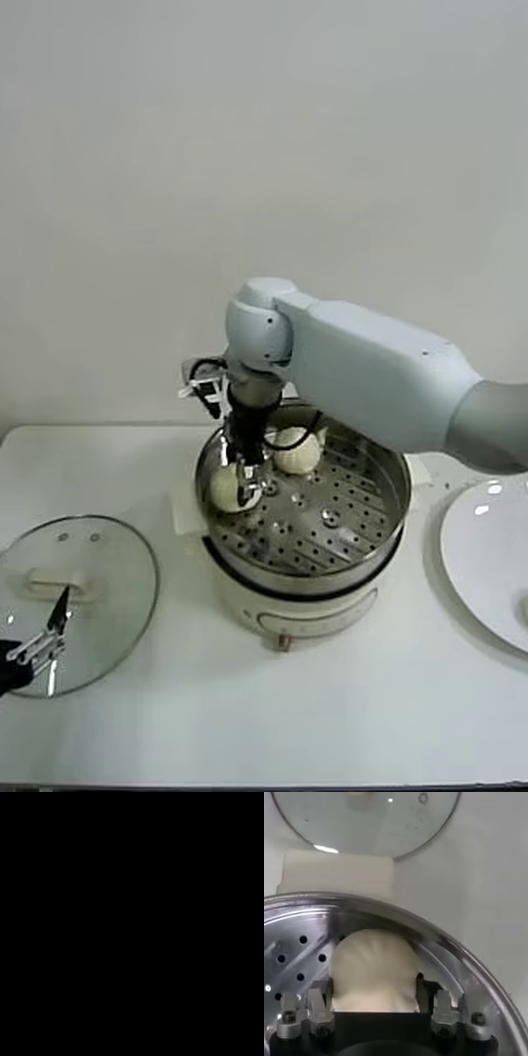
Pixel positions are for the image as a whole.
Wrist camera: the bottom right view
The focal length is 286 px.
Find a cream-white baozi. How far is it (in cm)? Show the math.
Location: (374, 970)
Edge pixels: (330, 970), (419, 970)
Apparent size = 419 - 330 = 89 px
Physical size ≈ 7.4 cm
Depth = focal length · physical size / apparent size = 286 · 7.4 / 89 = 23.8 cm
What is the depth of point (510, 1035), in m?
0.179
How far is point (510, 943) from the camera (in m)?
0.401
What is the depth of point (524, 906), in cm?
40.6
